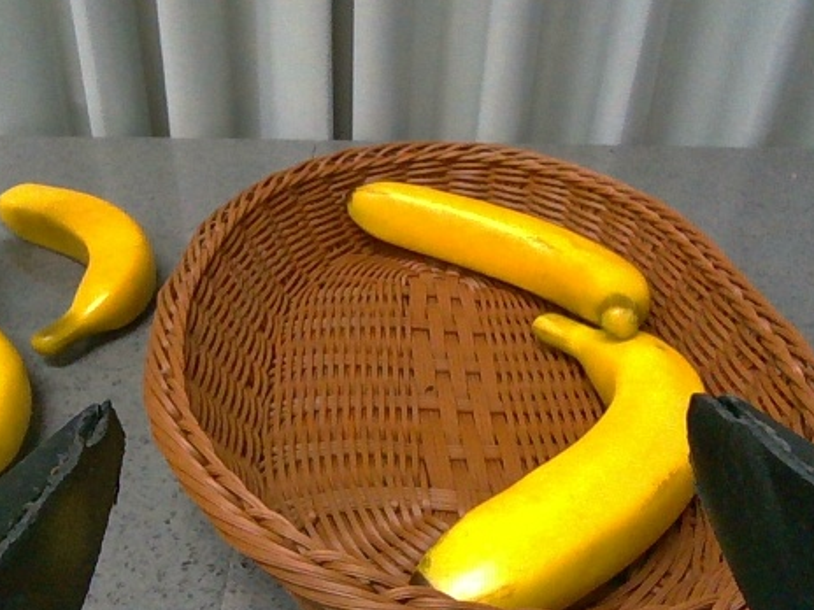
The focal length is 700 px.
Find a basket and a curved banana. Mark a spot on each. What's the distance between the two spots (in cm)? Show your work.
Basket: at (348, 386), depth ≈ 32.5 cm
Curved banana: at (511, 246), depth ≈ 37.3 cm
Difference in the image plane ≈ 11.1 cm
Depth difference = 37.3 - 32.5 = 4.8 cm
Distance = √(difference in the image plane² + depth difference²) = √(11.1² + 4.8²) = 12.1 cm
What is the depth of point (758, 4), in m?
0.59
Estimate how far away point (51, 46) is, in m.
0.65
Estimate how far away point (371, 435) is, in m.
0.30
